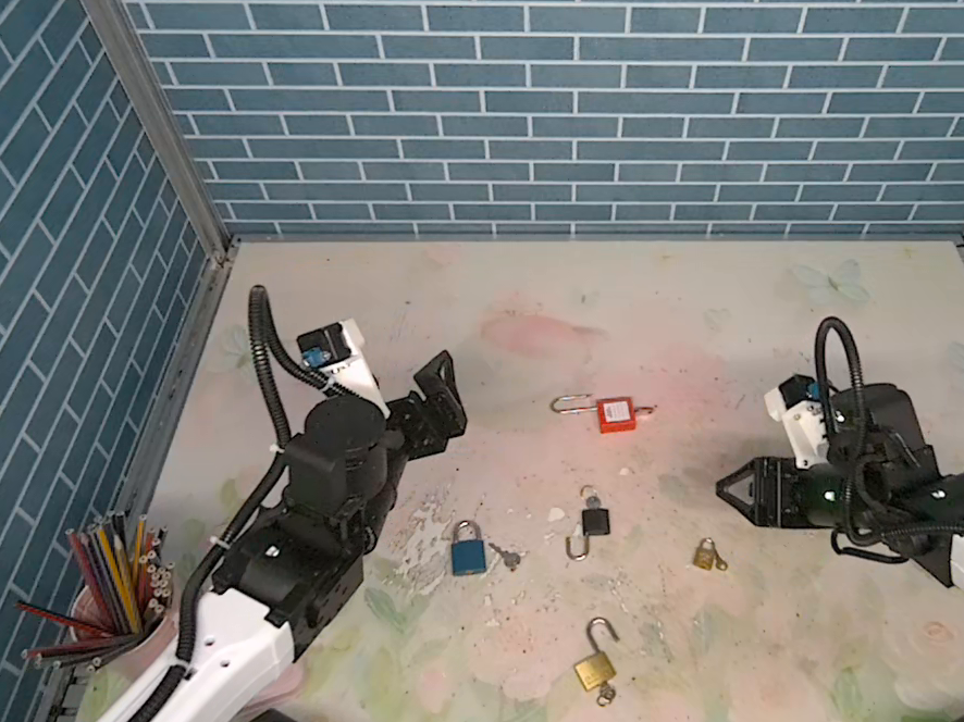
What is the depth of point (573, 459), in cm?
100.3
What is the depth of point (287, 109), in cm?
107.8
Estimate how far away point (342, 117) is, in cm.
110.4
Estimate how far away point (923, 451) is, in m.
0.667
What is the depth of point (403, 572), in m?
0.899
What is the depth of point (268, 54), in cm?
102.8
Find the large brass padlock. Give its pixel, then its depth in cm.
(595, 672), 84.0 cm
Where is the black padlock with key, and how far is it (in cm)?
(595, 519), 94.3 cm
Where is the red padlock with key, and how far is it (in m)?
(615, 416), 1.014 m
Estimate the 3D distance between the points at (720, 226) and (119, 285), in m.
0.852
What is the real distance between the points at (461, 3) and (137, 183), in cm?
49.5
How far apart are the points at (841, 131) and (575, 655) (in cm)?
77.4
